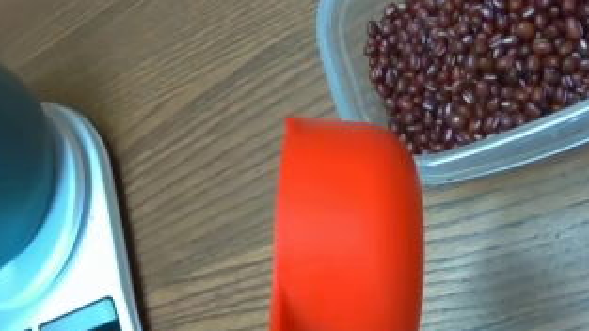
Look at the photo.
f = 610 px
[request] What is the distance between the camera and pixel (238, 211)? (Unit: cm) Roughly is fine. Write numbers in words.
[reply] thirty-six centimetres
[request] How long would a straight line from pixel (238, 211) to pixel (561, 44) be? (Unit: cm) Roughly is fine. Write numbers in words.
[reply] twenty centimetres
[request] What's the depth to pixel (76, 12)? (Unit: cm) Roughly is fine. Write numbers in words.
[reply] forty-eight centimetres
